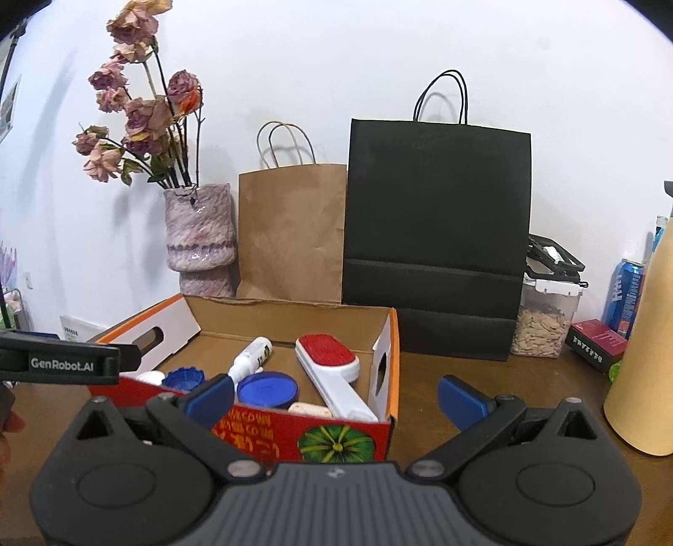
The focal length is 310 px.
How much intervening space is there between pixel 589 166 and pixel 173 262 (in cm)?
76.1

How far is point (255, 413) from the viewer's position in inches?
8.44

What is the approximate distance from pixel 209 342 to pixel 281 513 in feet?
1.463

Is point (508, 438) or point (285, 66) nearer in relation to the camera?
point (508, 438)

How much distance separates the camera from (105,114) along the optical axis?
0.570 m

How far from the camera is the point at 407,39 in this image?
1.260 feet

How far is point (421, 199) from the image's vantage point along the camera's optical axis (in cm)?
38.4

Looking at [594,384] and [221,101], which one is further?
[221,101]

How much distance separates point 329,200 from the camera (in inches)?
18.19

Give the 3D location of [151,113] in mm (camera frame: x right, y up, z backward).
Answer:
(-274, 280, -335)

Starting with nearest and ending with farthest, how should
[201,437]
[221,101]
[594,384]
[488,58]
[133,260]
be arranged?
[201,437] → [594,384] → [488,58] → [221,101] → [133,260]

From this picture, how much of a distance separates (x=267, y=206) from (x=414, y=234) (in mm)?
250

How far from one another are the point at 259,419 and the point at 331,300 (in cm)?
29.0

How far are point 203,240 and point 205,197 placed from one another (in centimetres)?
7.3

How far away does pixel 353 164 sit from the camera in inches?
15.52

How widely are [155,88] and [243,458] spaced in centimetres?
81.9

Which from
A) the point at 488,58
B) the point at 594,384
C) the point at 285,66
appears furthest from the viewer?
the point at 285,66

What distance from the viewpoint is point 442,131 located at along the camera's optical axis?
0.351 m

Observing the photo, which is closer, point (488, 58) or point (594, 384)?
point (594, 384)

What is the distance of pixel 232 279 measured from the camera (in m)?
0.584

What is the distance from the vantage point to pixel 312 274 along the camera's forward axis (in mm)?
485

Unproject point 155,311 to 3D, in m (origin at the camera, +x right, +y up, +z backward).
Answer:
(-0.257, -0.011, -0.388)

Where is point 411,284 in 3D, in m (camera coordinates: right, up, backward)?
(0.101, 0.026, -0.418)
